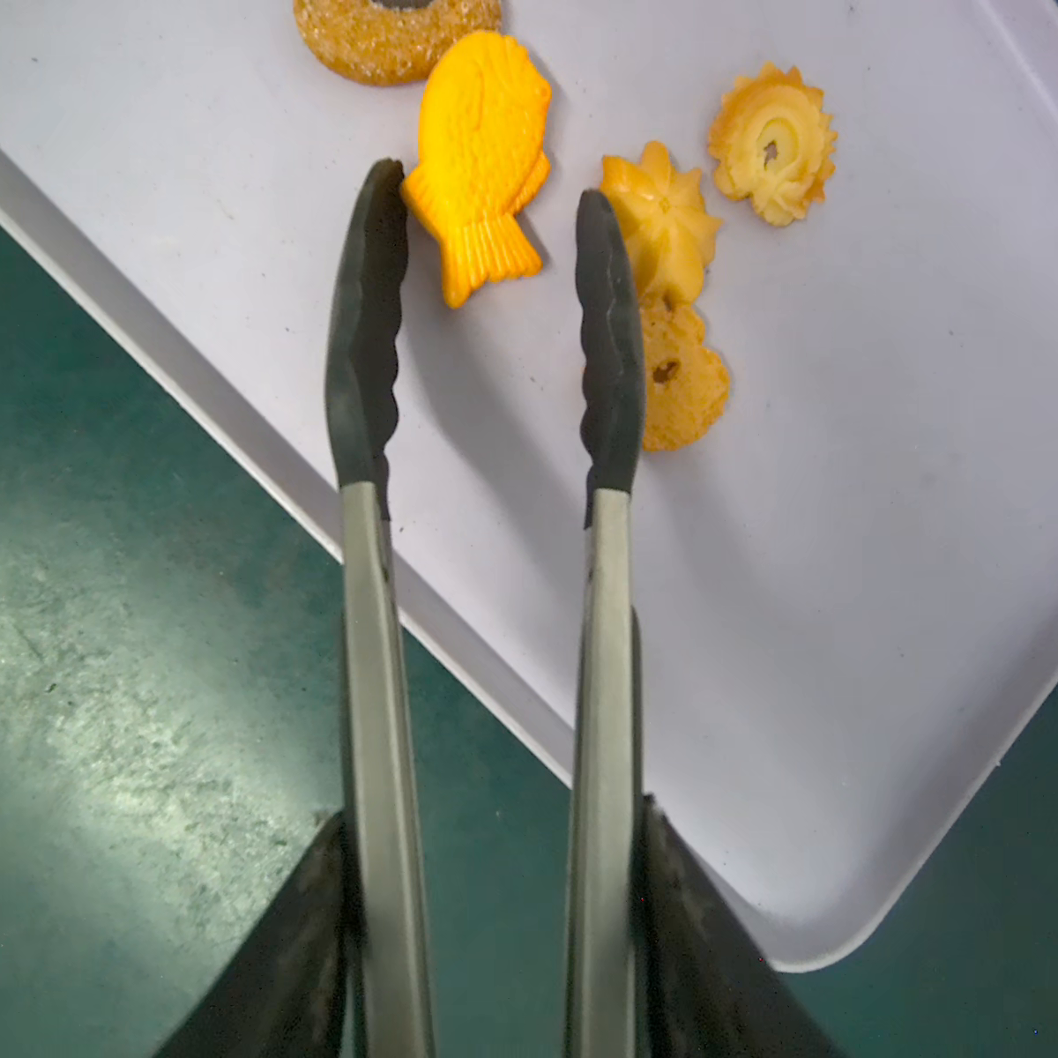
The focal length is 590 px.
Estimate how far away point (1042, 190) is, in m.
0.206
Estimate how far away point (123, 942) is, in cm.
16.0
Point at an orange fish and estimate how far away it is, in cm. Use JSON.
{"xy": [481, 170], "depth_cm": 15.6}
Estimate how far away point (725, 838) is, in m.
0.190
